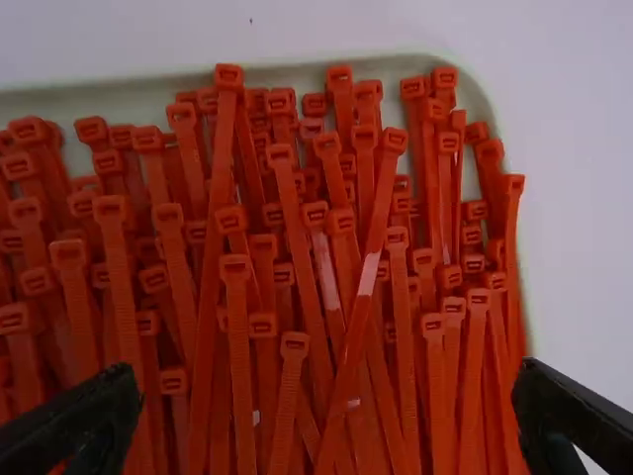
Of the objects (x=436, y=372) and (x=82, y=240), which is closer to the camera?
(x=82, y=240)

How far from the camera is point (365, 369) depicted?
13.7 centimetres

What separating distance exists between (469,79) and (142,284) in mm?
144

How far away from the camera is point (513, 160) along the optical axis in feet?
0.561

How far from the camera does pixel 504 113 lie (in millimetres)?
171

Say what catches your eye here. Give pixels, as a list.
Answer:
- orange cable ties (298, 297)

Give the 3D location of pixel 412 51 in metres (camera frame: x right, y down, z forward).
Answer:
(0.034, -0.074, 0.150)

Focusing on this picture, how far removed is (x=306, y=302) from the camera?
0.131m

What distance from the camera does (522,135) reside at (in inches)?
6.77

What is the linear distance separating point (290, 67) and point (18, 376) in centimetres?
13.3

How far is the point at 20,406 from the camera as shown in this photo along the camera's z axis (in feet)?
0.375

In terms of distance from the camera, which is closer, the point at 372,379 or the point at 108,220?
the point at 108,220

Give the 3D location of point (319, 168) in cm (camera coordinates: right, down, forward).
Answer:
(-0.2, -2.6, 13.9)

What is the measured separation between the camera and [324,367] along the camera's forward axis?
0.132 m

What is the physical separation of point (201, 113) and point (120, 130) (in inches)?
1.13

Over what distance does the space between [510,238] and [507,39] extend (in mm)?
93

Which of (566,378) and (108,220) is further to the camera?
(108,220)

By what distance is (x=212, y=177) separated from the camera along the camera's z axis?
0.422ft
